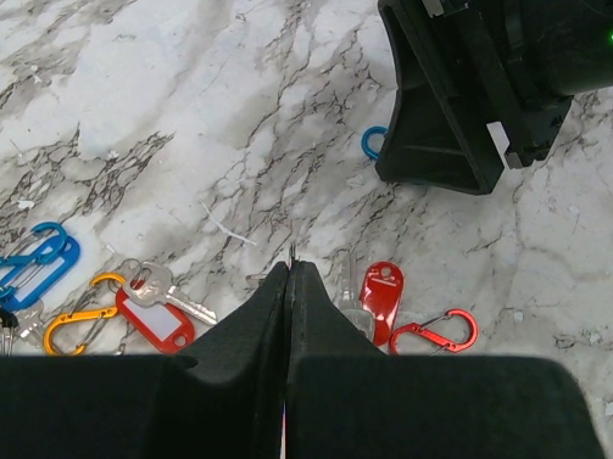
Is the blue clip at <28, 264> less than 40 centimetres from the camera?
yep
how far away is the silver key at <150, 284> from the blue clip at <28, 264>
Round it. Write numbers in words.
seven centimetres
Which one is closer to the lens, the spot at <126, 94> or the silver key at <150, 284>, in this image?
the silver key at <150, 284>
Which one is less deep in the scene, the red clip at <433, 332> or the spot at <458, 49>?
the spot at <458, 49>
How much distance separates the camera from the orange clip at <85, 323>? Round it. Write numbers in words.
twenty-six centimetres
